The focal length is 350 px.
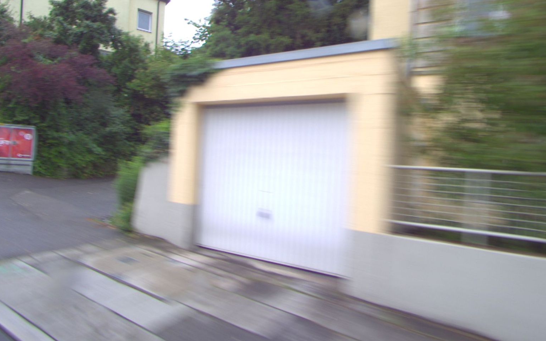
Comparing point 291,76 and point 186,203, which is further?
point 186,203

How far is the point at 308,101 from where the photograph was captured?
433 centimetres

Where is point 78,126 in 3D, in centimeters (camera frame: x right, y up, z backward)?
(-715, 155, -1285)

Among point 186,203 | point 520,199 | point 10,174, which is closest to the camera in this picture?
point 520,199

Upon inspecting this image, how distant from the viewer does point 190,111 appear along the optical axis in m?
5.07

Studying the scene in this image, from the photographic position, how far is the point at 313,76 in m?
4.10

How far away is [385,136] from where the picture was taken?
3680mm

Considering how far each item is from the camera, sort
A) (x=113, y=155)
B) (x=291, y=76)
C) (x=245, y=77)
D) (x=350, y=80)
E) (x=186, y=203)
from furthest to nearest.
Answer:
1. (x=113, y=155)
2. (x=186, y=203)
3. (x=245, y=77)
4. (x=291, y=76)
5. (x=350, y=80)

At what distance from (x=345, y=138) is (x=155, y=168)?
310cm

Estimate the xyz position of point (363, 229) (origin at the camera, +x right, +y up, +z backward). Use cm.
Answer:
(97, -61, -375)

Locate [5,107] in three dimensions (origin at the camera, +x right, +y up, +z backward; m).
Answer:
(-8.06, 1.82, -10.48)

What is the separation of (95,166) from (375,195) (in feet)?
37.2

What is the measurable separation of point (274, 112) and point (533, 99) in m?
2.75

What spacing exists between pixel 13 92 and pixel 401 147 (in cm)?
994

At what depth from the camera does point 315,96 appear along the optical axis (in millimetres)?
4082

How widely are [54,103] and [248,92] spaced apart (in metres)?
9.23

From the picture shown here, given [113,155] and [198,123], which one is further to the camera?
[113,155]

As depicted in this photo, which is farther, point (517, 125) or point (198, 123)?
point (198, 123)

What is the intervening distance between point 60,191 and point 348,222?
297 inches

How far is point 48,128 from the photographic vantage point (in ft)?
35.5

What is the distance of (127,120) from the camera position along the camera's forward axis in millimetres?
13386

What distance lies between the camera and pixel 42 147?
34.8 feet

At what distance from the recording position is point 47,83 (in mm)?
9791
